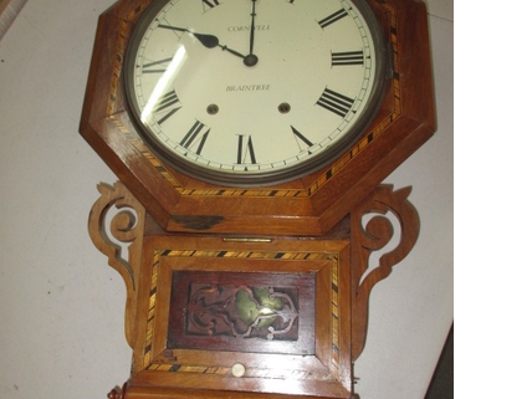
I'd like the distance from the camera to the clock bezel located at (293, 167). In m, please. around 0.957 metres
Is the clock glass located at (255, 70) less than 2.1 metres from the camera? yep
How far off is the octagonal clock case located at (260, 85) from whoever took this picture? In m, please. around 1.004 metres
